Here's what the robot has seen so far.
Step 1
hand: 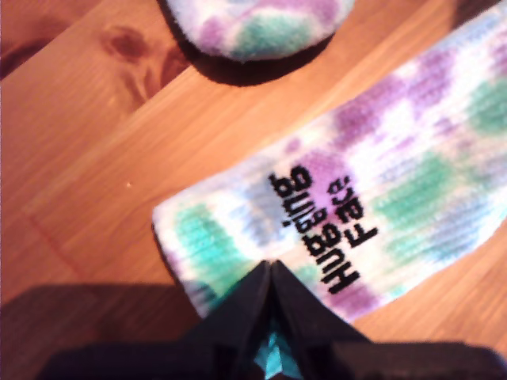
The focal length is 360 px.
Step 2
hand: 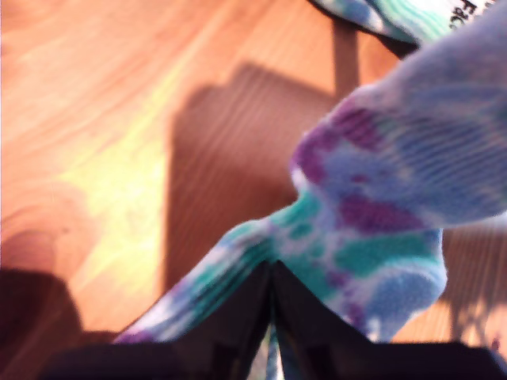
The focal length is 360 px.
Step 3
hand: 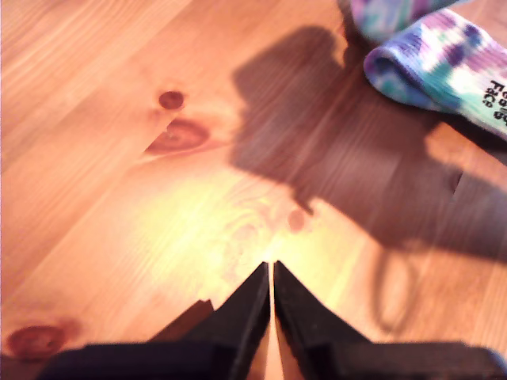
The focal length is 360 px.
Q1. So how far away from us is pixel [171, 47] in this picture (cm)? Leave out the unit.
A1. 24.1

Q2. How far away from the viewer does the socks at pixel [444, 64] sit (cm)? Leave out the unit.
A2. 28.0

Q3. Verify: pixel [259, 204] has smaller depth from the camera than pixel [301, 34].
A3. yes

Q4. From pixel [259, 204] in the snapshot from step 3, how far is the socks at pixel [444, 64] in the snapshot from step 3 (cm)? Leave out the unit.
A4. 18.8

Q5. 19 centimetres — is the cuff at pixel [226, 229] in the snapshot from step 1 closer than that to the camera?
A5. yes

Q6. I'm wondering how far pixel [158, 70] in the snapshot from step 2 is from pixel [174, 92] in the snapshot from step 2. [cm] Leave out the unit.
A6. 1.0

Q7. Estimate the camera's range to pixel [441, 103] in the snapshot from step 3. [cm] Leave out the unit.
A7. 27.3

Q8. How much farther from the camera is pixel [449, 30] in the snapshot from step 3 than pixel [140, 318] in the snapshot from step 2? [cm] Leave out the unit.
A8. 16.5

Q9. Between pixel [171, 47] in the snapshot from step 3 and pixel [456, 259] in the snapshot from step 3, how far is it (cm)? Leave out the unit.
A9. 24.2

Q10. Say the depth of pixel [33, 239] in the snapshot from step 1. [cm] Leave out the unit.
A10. 12.1

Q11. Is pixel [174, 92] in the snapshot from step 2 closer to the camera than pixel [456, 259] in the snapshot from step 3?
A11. yes

